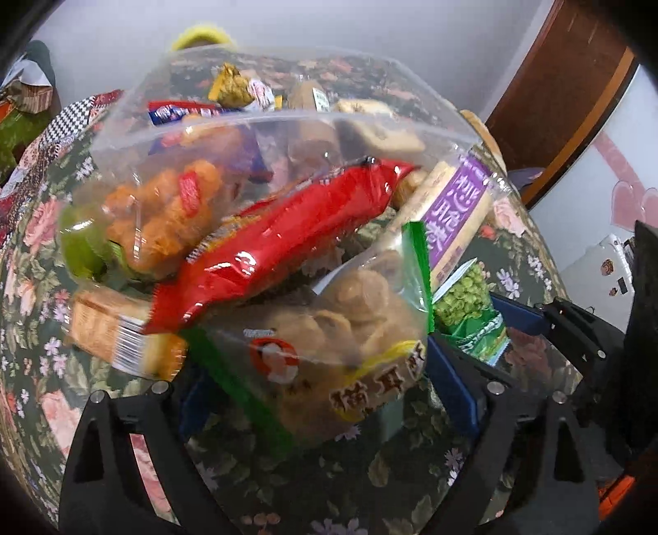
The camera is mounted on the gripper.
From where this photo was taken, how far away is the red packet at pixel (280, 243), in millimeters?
Approx. 75mm.
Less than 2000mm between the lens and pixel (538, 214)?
Yes.
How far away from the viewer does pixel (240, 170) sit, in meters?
Approx. 0.130m.
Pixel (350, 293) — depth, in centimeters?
Approx. 9.0cm.
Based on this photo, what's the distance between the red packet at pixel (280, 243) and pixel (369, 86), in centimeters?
Approx. 26.8cm.
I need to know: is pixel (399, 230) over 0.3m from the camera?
No.
